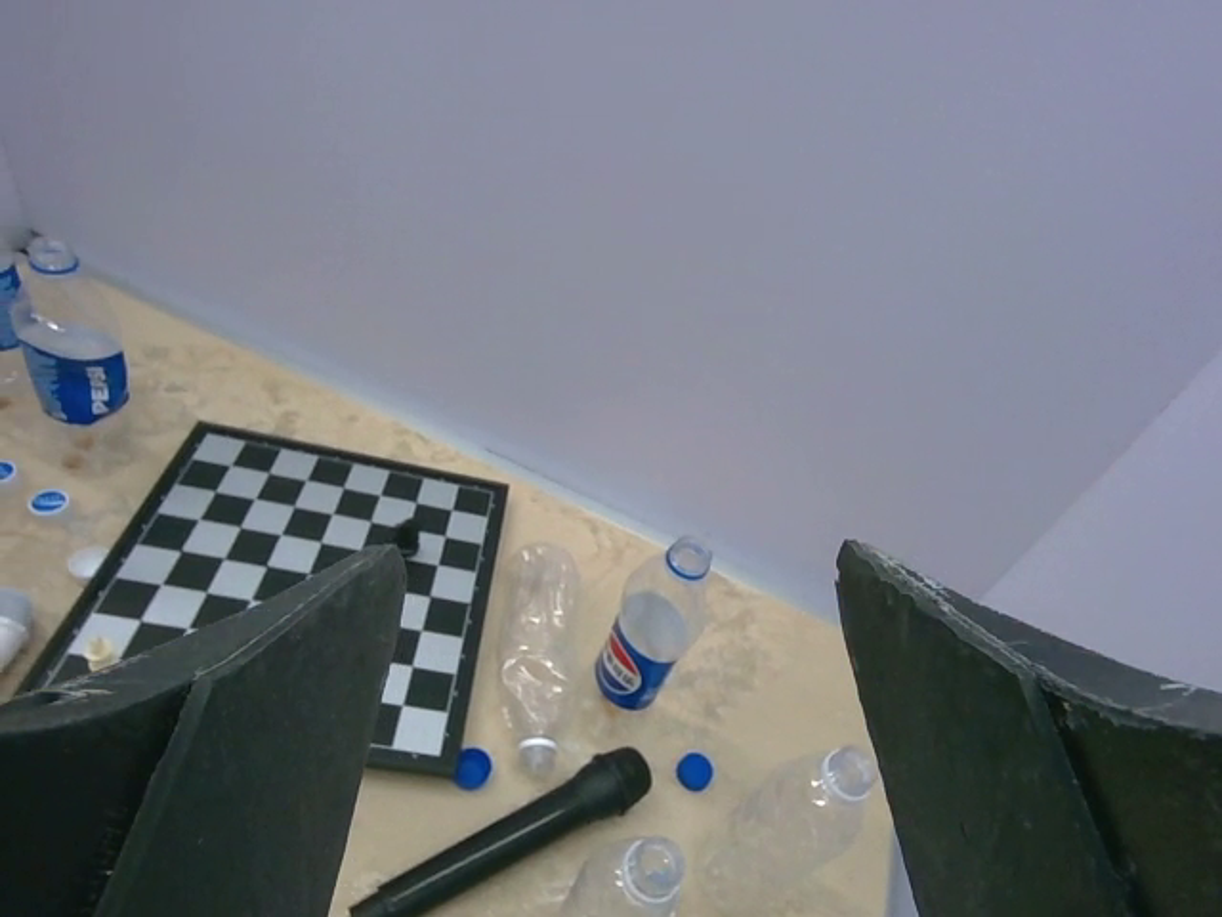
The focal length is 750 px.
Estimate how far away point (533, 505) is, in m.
0.81
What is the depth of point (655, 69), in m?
0.58
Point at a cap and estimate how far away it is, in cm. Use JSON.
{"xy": [694, 768], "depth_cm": 63.8}
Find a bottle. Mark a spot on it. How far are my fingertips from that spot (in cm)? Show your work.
Where the fingertips would meet: pixel (618, 560), depth ≈ 14.9 cm
Bottle: pixel (659, 621), depth ≈ 53.8 cm
Ahead = object depth - fingertip depth = 53.8 - 14.9 = 38.9 cm
Right of the fingertips ≈ 2.5 cm
Down from the fingertips ≈ 9.1 cm
Straight-line distance = √(ahead² + right² + down²) = √(38.9² + 2.5² + 9.1²) = 40.0 cm
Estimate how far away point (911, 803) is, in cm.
11.1
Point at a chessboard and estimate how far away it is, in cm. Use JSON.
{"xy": [249, 514], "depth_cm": 68.2}
